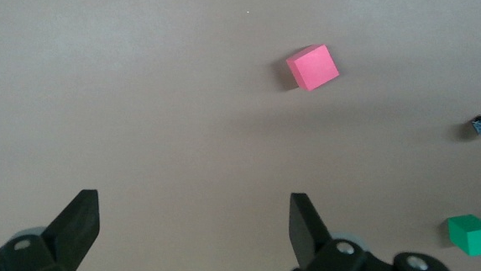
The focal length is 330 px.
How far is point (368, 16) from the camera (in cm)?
60.1
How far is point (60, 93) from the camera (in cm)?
61.5
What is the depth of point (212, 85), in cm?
61.5
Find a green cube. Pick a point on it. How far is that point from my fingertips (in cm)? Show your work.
Where the fingertips would meet: pixel (194, 211), depth ≈ 16.4 cm
Green cube: pixel (465, 227), depth ≈ 61.6 cm
Forward = object depth − fingertip depth = 61.6 − 16.4 = 45.2 cm
Right of the fingertips ≈ 48.8 cm
Down from the fingertips ≈ 20.4 cm
Total distance = √(forward² + right² + down²) = √(45.2² + 48.8² + 20.4²) = 69.6 cm
